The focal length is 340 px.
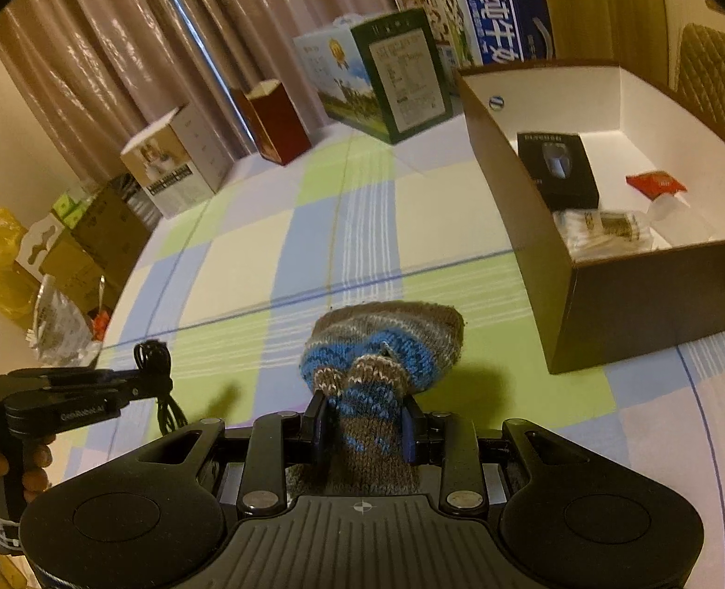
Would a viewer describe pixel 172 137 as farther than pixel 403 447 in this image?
Yes

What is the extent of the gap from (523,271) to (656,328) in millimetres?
126

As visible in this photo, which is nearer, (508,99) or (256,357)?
(256,357)

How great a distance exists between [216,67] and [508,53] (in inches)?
48.55

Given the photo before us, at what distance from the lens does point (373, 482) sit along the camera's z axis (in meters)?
0.098

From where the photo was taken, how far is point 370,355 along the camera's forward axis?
0.437ft

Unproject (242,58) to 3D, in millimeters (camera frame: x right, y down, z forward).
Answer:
(-478, -964, 1117)

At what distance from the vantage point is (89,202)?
1.027m

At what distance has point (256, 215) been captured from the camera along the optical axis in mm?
511

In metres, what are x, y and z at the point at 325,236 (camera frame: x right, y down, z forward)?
(-0.044, -0.071, 0.415)

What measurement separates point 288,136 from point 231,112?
3.237ft

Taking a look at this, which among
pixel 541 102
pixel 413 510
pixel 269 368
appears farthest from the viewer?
pixel 541 102

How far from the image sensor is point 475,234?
0.337 m

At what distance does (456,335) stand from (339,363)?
0.053 meters

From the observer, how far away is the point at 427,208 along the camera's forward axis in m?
0.386

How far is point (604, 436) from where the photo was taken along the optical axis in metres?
0.179

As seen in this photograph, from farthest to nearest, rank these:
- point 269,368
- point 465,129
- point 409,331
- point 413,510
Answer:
point 465,129 → point 269,368 → point 409,331 → point 413,510

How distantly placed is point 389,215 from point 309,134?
372 millimetres

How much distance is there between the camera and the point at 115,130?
1236 millimetres

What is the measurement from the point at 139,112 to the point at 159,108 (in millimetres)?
106

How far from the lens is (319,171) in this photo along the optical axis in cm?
53.0

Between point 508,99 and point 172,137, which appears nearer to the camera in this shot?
point 508,99

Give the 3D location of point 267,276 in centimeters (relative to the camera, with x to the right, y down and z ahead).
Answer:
(-11.3, -2.3, 40.6)
